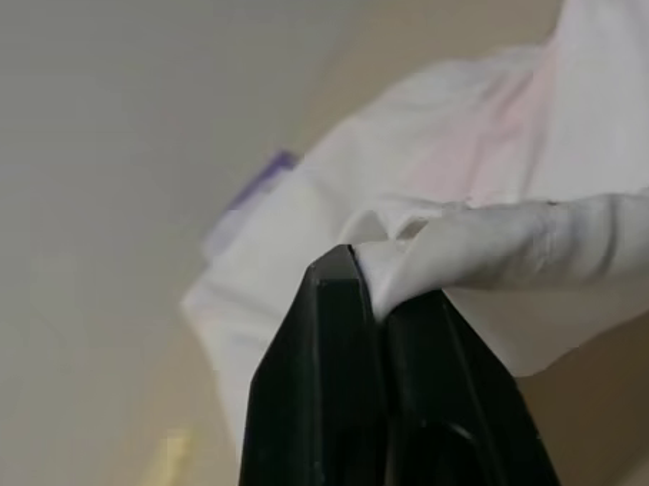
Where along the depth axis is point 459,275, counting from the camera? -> 77 millimetres
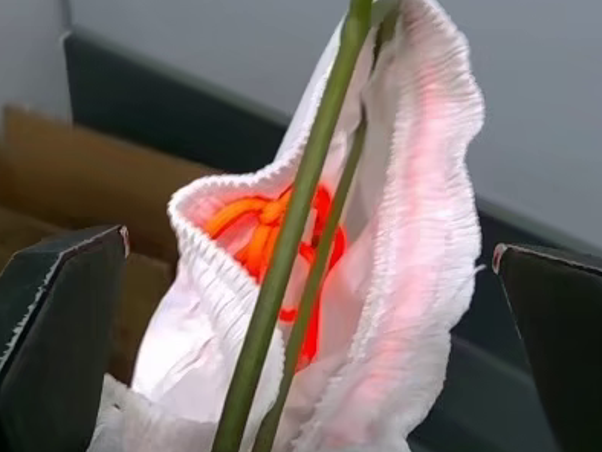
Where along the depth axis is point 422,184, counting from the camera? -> 123 millimetres
